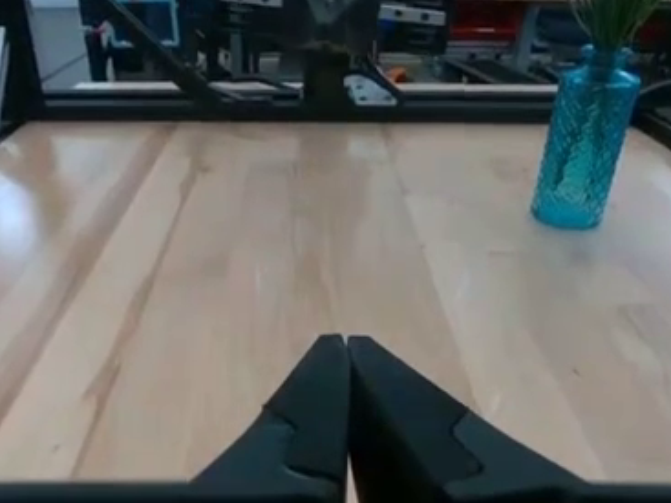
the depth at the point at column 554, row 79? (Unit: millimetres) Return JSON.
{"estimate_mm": 2298}

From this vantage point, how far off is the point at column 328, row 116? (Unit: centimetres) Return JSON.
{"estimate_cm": 69.7}

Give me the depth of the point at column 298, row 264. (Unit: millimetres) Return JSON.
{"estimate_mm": 415}

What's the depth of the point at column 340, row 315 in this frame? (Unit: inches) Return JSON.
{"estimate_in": 14.4}

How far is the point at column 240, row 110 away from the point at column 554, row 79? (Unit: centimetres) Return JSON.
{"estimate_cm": 192.4}

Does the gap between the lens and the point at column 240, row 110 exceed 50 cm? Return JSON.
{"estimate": true}

